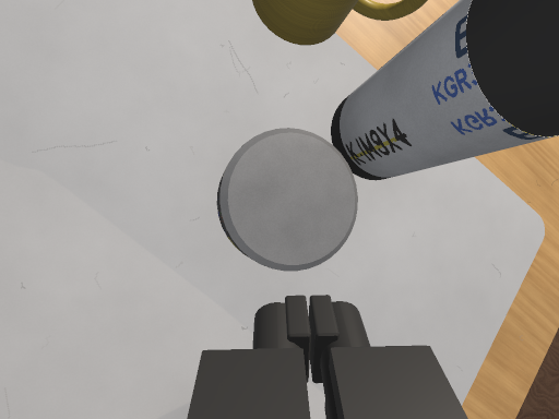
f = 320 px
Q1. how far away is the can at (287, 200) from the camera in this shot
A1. 186 mm

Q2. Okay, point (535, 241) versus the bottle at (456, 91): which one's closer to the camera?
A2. the bottle at (456, 91)

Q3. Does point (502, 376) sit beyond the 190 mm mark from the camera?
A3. yep

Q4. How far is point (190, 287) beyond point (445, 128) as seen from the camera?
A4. 63 mm

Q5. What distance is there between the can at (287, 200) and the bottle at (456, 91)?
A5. 97 mm

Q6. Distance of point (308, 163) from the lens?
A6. 191 mm

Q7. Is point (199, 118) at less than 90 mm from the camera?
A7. nope

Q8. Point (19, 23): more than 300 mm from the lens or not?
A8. nope

